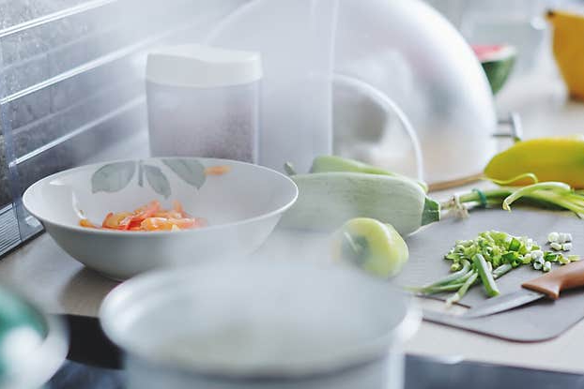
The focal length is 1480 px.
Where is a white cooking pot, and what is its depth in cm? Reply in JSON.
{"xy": [261, 372], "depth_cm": 87.6}
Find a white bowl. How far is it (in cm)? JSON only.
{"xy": [163, 182], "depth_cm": 129.6}
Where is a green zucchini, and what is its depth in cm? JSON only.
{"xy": [358, 201], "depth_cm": 129.2}
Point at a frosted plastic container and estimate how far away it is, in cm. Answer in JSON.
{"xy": [204, 102], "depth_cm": 131.1}
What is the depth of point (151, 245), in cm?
115.3
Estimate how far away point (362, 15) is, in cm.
142.5
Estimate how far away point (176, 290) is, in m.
0.968
